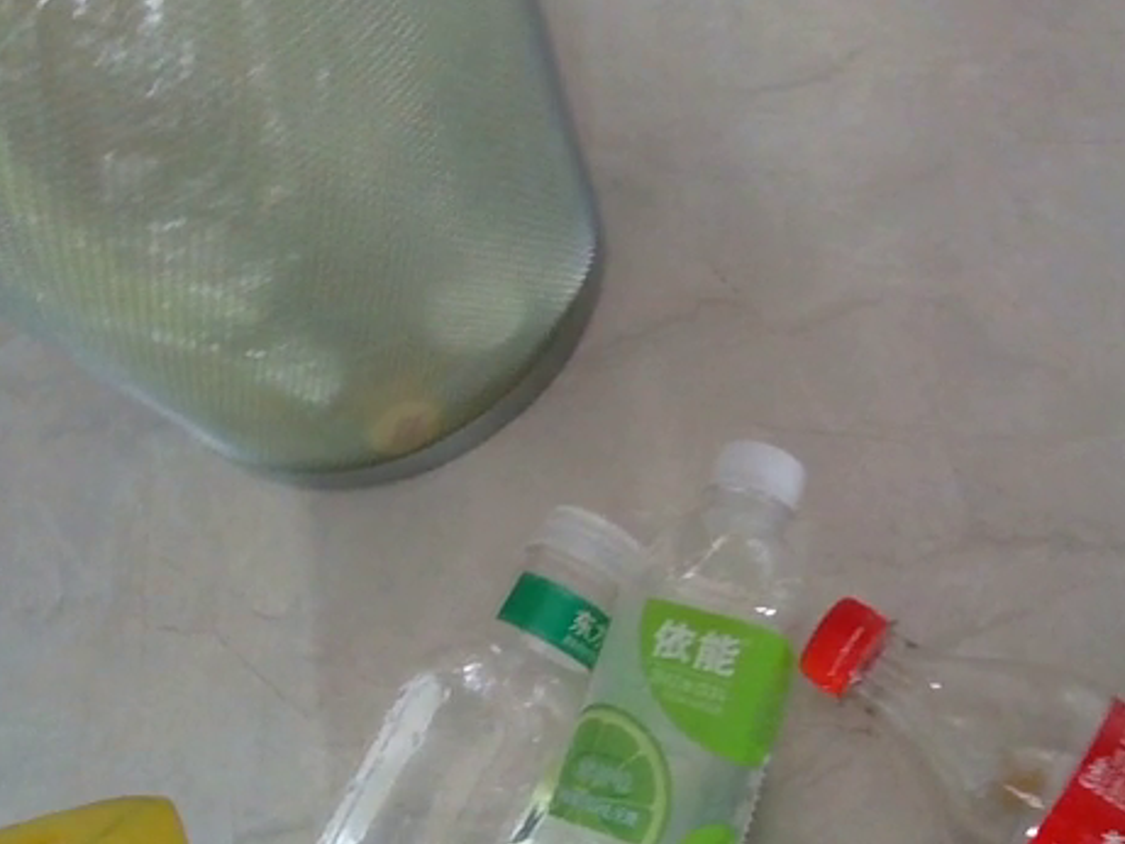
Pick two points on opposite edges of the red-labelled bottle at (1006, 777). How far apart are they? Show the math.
True size ~ 5.9 cm
Edges: (964, 841), (1073, 678)
Apparent size = sqrt((1073 - 964)**2 + (841 - 678)**2) = 196 px
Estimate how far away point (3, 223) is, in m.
0.235
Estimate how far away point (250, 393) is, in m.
0.328
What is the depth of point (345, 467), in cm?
39.1
